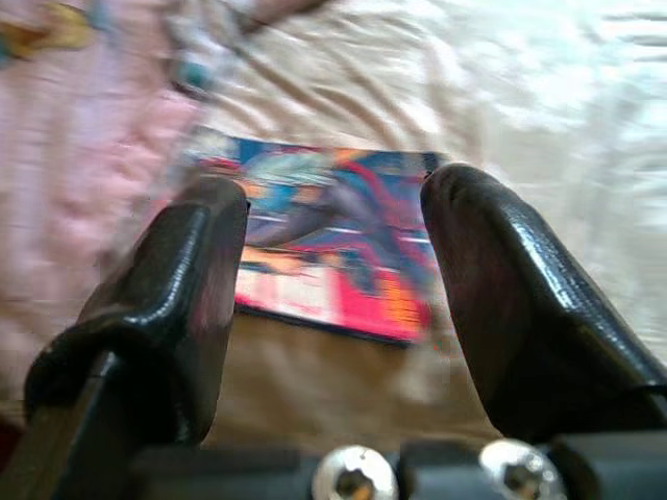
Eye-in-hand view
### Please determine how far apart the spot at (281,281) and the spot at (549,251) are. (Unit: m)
0.232 metres

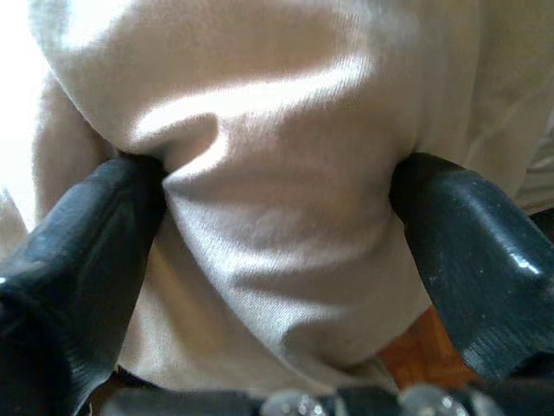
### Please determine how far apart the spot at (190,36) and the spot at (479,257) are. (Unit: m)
0.068 metres

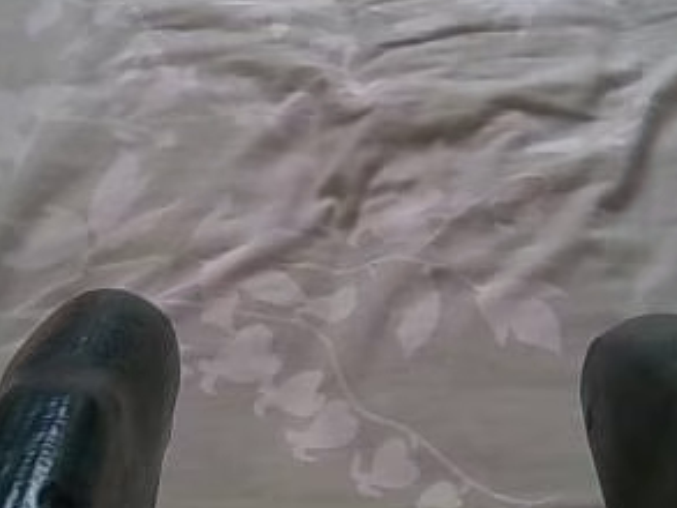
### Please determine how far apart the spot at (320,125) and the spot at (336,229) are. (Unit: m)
0.065 metres

